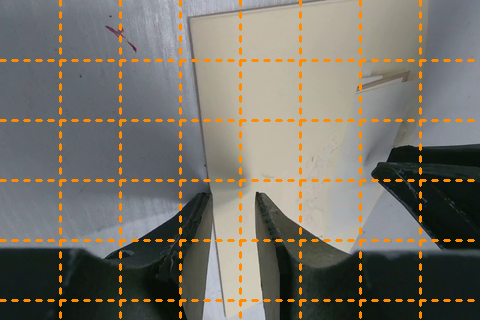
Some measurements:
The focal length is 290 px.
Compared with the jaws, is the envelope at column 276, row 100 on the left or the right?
right
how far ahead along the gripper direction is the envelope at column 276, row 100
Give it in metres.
0.033 meters
